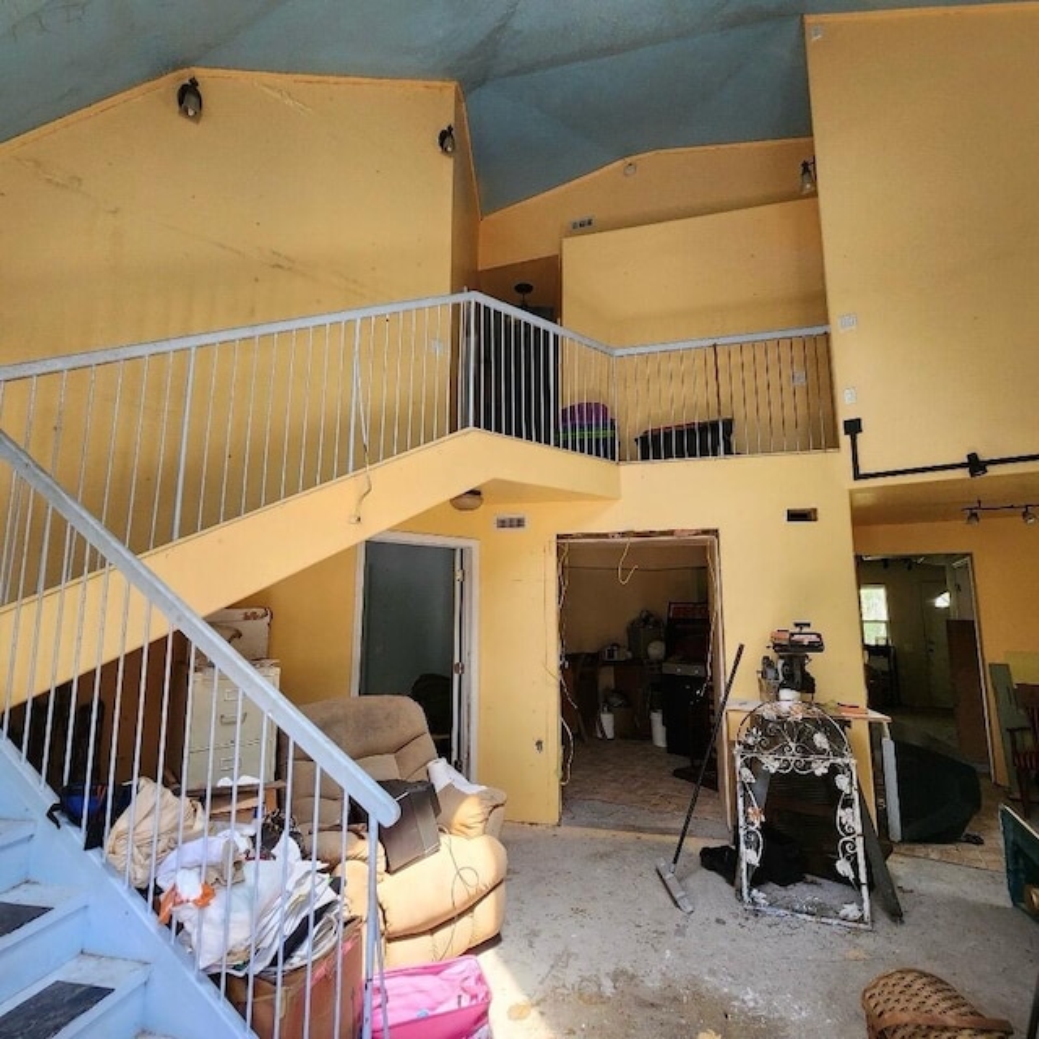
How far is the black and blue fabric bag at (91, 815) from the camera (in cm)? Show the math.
Endpoints: (130, 782), (87, 849)
Real size ≈ 24.4 cm
Apparent size = √((130 - 87)² + (849 - 782)²) = 80 px
Focal length ≈ 590 px
Distance = focal length · real size / apparent size = 590 · 24.4 / 80 = 179.9 cm
